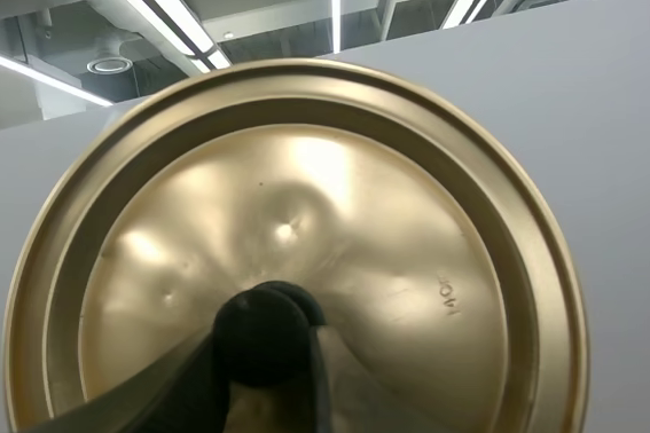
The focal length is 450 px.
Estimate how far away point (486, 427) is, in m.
0.136
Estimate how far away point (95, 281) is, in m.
0.156
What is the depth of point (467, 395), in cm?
13.8
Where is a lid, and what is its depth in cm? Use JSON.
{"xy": [326, 176], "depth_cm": 15.3}
